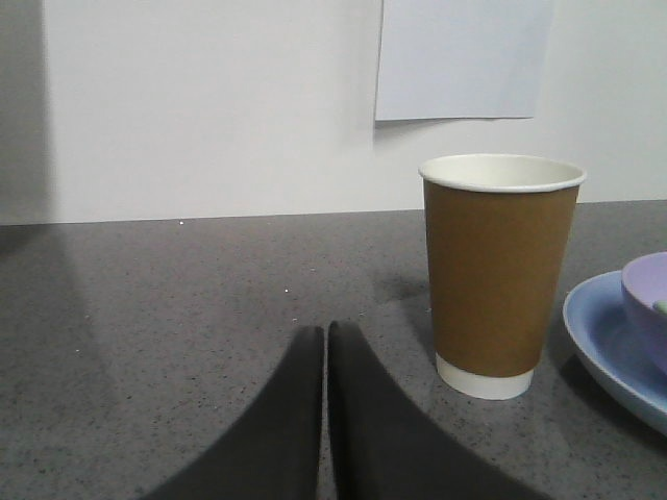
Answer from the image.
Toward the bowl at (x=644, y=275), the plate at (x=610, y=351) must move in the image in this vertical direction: up.
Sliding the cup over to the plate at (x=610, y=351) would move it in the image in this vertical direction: down.
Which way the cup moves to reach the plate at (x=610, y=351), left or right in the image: right.
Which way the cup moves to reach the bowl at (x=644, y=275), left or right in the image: right.
